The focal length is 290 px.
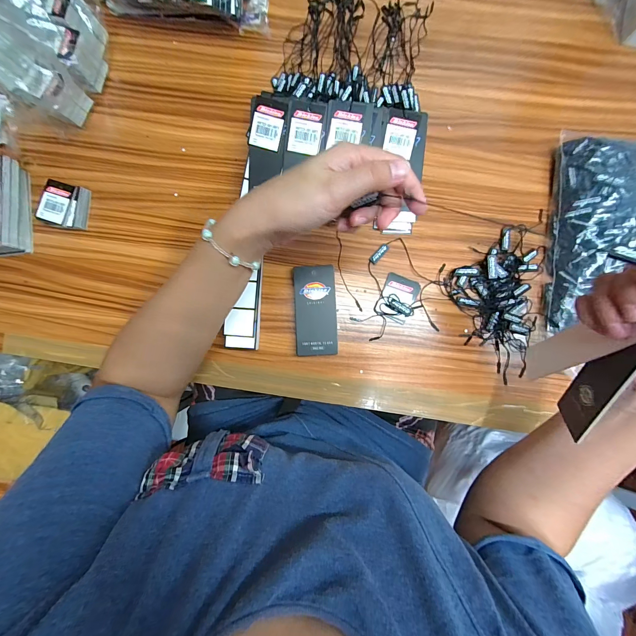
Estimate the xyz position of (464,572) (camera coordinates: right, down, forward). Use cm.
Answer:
(9.6, 16.7, 18.8)

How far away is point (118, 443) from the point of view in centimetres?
20.5

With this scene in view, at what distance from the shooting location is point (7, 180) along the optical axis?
344 millimetres

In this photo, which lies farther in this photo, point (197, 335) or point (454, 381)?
point (454, 381)

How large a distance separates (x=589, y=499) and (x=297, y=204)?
0.347 metres

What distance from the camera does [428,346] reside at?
13.96 inches

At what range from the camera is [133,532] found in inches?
6.36

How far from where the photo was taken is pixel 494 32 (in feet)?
1.216

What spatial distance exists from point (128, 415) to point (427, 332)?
320mm

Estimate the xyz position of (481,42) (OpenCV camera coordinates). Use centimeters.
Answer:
(20.9, -35.2, 37.1)

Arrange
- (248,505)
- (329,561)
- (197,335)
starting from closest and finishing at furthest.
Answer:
(329,561), (248,505), (197,335)

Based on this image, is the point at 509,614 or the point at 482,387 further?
the point at 482,387

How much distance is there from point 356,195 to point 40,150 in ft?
1.487

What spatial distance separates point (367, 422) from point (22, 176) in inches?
22.49

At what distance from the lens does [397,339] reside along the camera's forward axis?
0.354 meters

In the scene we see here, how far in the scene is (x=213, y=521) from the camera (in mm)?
179

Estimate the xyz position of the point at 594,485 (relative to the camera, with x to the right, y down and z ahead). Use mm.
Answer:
(236, 143, 245)

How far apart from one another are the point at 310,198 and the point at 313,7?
38.4 centimetres

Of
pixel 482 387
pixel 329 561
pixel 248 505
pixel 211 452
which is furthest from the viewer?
pixel 482 387

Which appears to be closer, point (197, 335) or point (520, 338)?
point (197, 335)

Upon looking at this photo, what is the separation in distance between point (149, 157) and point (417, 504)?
491mm

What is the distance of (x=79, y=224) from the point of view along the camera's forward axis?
1.187 ft

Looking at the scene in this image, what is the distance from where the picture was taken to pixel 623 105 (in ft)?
1.188
